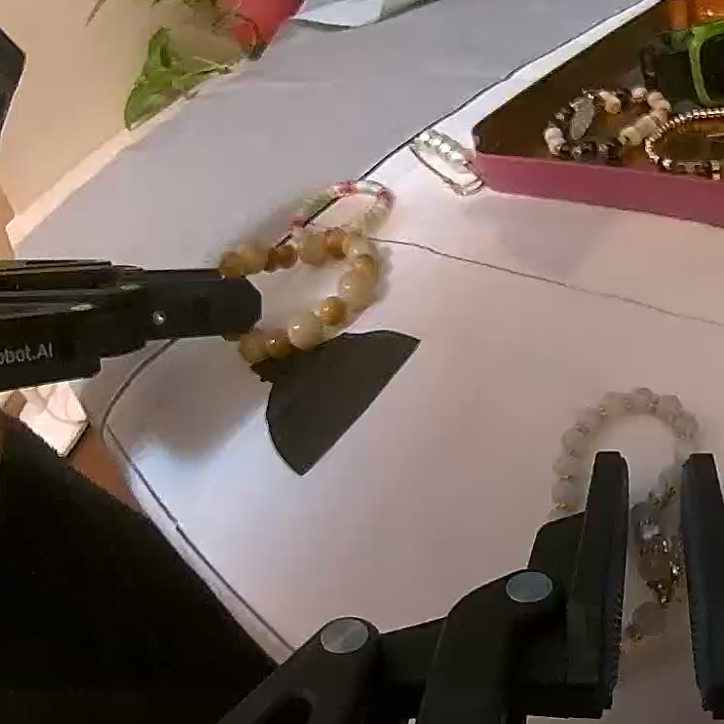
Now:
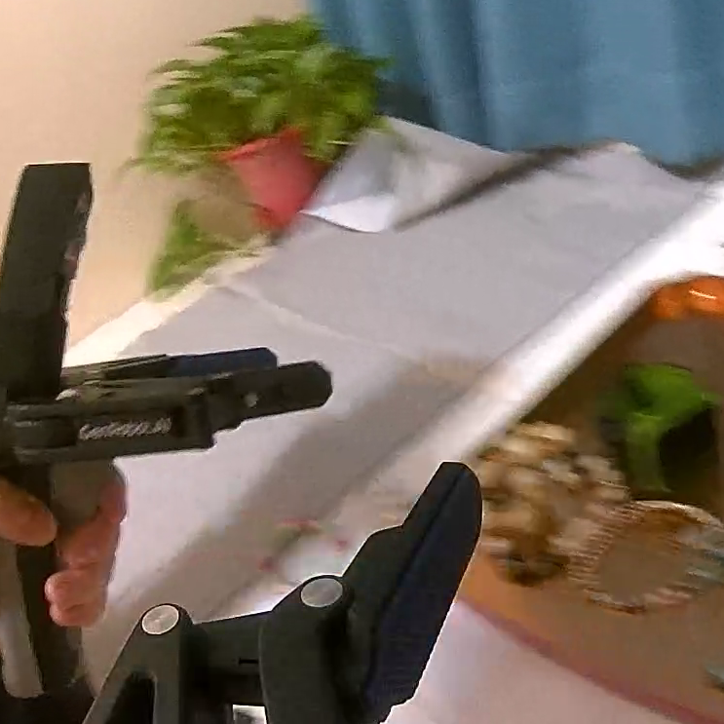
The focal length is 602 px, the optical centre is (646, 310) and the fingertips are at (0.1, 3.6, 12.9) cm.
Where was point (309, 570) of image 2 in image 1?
[353, 216]
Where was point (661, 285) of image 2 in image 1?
out of view
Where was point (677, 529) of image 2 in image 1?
out of view
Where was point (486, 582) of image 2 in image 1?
[554, 175]
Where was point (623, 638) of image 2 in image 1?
[702, 188]
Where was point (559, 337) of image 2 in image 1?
[576, 40]
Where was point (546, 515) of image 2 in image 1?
[606, 124]
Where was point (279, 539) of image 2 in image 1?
[313, 207]
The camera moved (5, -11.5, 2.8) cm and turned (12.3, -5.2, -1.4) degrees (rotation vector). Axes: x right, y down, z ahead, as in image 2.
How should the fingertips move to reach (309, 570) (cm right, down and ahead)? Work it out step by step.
In image 1: (353, 216)
Lens distortion: too large to triangulate
Depth by eye: about 23.4 cm
Right of the camera: about -16.0 cm
Down from the camera: about 12.3 cm
From the fingertips = (right, down, depth) - fingertips = (-16.0, 12.3, 23.4) - (0.1, 3.6, 12.9) = (-16.1, 8.7, 10.5) cm
Is that point where the fingertips would close? no
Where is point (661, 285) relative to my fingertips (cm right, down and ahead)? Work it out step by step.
In image 1: out of view, so can't triangulate
Depth by eye: about 39.3 cm
Right of the camera = (x - centre x) * depth / focal length = (661 - 646) * 39.3 / 602 = 1.0 cm
Down from the camera = (y - centre y) * depth / focal length = (285 - 310) * 39.3 / 602 = -1.6 cm
From the fingertips = (right, down, depth) - fingertips = (1.0, -1.6, 39.3) - (0.1, 3.6, 12.9) = (0.9, -5.2, 26.4) cm
Is that point where the fingertips would close? no
